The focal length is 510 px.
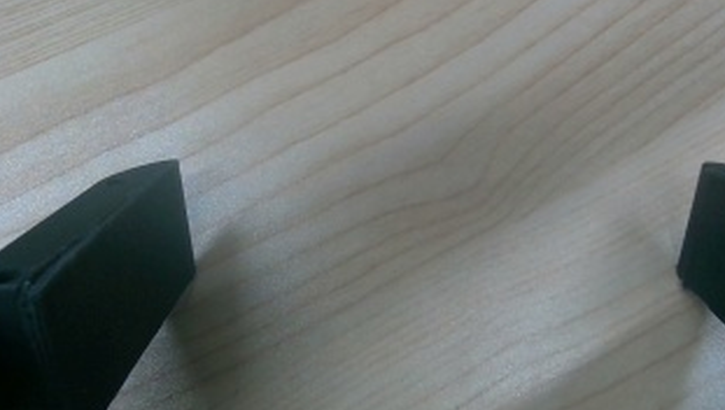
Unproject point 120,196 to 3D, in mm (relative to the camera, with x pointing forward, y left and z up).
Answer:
(81, 38, 1)

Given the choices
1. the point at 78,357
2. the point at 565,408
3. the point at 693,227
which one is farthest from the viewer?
the point at 565,408

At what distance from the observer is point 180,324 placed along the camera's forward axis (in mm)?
129

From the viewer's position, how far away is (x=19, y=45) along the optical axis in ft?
0.507

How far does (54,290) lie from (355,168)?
8.4 centimetres

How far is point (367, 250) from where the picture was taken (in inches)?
5.19

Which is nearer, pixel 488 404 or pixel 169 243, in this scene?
pixel 169 243

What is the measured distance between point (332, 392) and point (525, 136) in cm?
8.4

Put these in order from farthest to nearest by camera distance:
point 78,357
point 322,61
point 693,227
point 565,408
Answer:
point 322,61, point 565,408, point 693,227, point 78,357

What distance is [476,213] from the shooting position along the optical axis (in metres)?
0.133

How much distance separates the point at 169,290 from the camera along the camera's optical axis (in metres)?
0.092

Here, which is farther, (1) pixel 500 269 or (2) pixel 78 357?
(1) pixel 500 269

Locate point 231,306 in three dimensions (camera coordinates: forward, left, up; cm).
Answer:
(13.0, 3.2, -2.5)

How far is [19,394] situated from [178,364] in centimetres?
6.4

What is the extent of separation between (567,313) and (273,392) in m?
0.074

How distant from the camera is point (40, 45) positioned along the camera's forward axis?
0.506 ft

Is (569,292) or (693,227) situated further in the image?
(569,292)

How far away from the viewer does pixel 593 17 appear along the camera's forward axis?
0.147m

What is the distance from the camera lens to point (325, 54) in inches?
5.85

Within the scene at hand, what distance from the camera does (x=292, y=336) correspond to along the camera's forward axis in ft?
0.417

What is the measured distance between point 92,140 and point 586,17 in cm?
14.9

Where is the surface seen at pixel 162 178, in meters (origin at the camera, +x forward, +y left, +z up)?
(0.088, 0.034, 0.005)

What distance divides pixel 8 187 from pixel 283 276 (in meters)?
0.080
